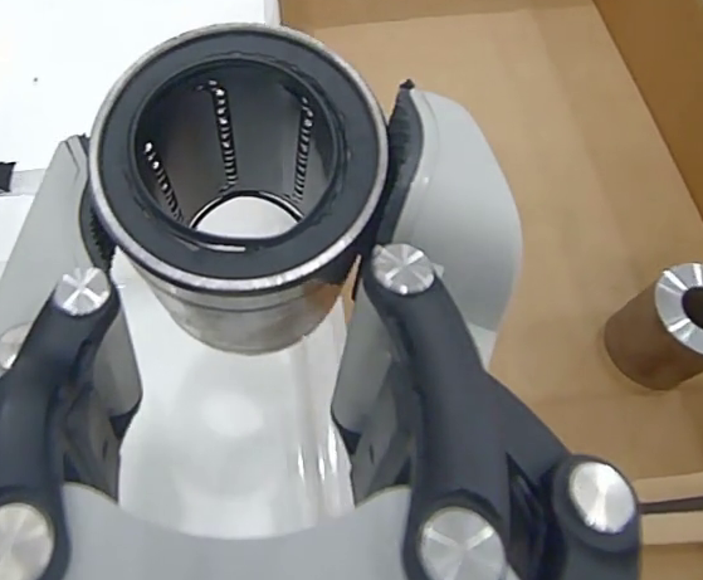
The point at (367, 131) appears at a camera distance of 108 millimetres.
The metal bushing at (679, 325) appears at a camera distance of 255 millimetres.
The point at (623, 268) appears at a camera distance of 317 millimetres.
